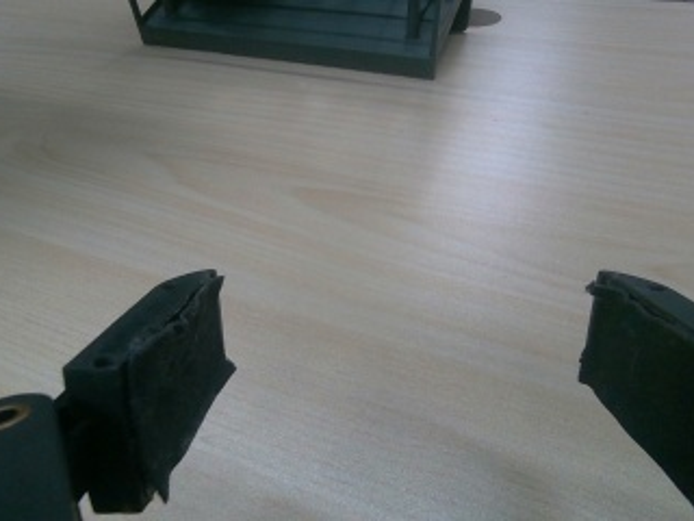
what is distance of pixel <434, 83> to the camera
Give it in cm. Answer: I'd say 28.9 centimetres.
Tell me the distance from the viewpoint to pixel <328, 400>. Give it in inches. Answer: Approximately 5.4 inches.
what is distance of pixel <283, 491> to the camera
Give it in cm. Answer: Estimated at 11.9 centimetres.
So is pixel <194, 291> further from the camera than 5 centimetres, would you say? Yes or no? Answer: yes
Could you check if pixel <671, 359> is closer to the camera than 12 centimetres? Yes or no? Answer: yes
